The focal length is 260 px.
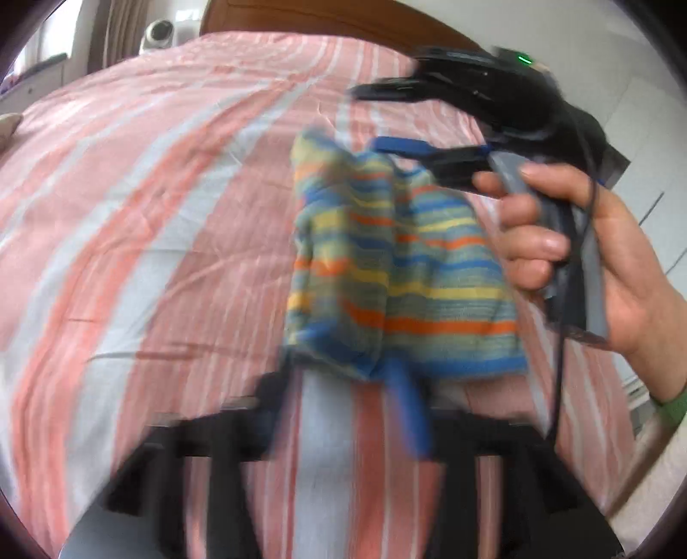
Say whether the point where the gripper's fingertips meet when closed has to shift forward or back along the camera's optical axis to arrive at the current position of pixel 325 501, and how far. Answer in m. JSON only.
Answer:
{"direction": "back", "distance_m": 0.037}

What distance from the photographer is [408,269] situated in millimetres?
174

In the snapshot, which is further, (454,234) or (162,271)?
(454,234)

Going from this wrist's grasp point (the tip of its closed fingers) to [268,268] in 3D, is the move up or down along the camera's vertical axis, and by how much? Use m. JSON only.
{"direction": "up", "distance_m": 0.045}

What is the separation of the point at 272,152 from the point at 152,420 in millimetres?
255

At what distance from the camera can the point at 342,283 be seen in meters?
0.137

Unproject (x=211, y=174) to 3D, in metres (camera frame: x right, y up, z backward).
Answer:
(-0.111, 0.094, -0.194)

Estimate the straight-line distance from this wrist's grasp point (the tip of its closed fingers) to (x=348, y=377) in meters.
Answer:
0.016

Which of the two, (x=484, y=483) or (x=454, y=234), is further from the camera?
(x=454, y=234)

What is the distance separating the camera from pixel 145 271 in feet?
0.413

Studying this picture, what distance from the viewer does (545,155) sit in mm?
108

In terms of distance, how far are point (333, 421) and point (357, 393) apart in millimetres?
21

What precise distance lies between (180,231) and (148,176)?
8.2 cm

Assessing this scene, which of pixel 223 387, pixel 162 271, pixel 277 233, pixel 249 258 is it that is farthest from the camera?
pixel 277 233

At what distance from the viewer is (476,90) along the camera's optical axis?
0.103m

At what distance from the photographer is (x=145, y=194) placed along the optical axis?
0.513 feet

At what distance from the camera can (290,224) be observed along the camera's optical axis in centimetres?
19.1

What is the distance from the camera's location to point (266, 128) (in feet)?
0.909

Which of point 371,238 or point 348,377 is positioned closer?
point 348,377

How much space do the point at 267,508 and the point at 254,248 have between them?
0.491ft

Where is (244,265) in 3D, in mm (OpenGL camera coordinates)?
(-60, 12, -156)

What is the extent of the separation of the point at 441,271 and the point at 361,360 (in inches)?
3.79

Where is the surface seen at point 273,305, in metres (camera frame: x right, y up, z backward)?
(-0.039, -0.011, -0.147)

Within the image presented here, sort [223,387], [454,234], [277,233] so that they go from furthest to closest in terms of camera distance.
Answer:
1. [454,234]
2. [277,233]
3. [223,387]

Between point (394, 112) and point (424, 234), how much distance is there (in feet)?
1.935

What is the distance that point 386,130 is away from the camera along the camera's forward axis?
0.449 metres

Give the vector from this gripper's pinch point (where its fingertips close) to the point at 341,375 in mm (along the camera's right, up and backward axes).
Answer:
(0, -13, -5)
